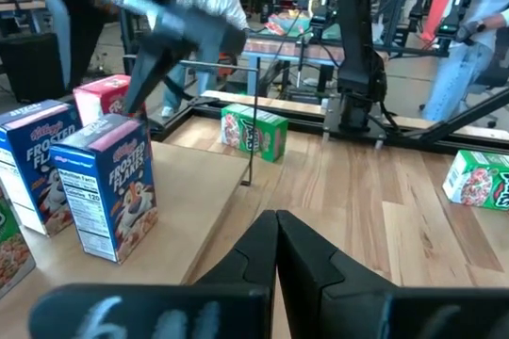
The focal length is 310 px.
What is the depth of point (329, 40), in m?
1.60
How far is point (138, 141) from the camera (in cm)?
28.3
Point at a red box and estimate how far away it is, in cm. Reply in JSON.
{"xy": [101, 94], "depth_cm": 34.2}
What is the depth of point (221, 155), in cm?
47.1
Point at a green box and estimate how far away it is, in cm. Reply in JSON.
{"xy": [497, 182], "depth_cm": 43.1}
